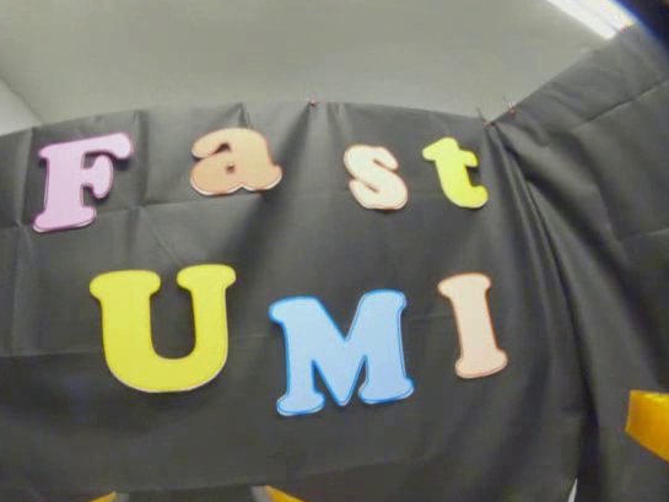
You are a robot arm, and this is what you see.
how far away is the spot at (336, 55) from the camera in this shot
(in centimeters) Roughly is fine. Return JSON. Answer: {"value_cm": 251}
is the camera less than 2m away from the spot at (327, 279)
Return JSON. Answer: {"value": true}
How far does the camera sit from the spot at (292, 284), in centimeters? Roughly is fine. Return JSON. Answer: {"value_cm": 100}
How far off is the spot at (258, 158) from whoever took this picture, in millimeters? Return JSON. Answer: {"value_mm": 1128}
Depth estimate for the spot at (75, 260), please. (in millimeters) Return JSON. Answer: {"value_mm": 854}
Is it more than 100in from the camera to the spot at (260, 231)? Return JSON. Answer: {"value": false}
